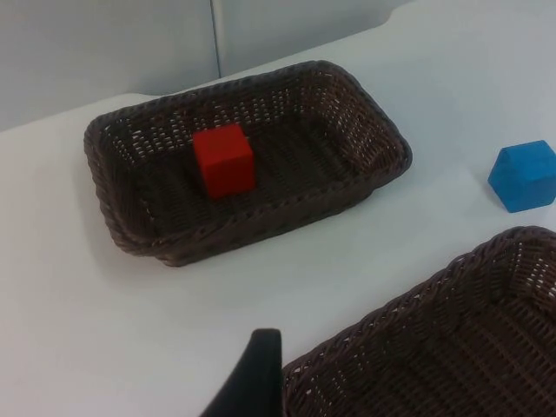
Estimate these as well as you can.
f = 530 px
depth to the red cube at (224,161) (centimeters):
50.7
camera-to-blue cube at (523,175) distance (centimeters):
52.5
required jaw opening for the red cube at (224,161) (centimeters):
5.2
